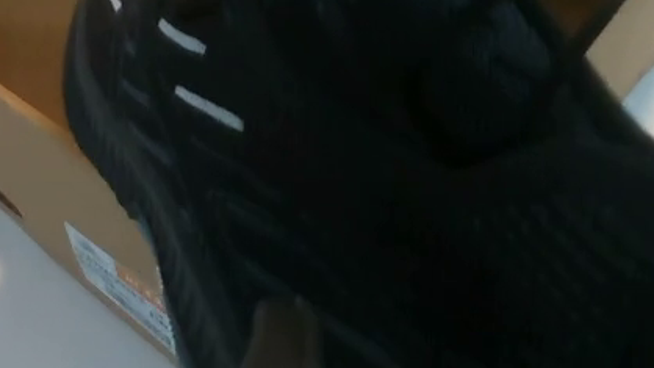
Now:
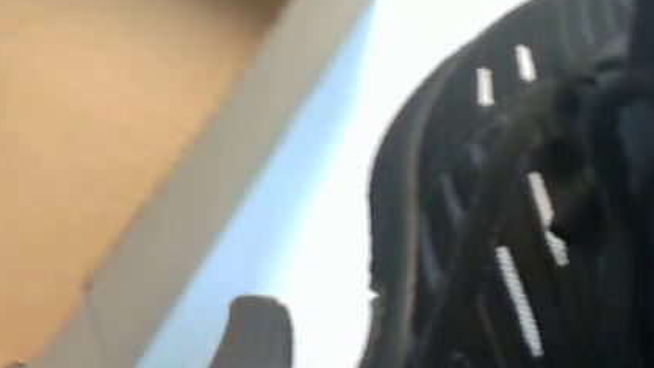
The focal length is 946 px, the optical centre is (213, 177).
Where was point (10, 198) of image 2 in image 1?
hidden
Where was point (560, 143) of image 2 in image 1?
moved
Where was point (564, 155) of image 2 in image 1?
moved
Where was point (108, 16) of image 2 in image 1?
hidden
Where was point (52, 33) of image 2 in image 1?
hidden
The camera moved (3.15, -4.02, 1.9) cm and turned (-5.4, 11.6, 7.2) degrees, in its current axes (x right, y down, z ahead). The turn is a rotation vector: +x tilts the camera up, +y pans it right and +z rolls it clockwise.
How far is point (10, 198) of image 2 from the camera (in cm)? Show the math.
In image 1: hidden, so can't triangulate
Depth ≈ 43.9 cm
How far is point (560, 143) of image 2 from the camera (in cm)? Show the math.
In image 1: it moved, so can't triangulate
Depth ≈ 18.3 cm
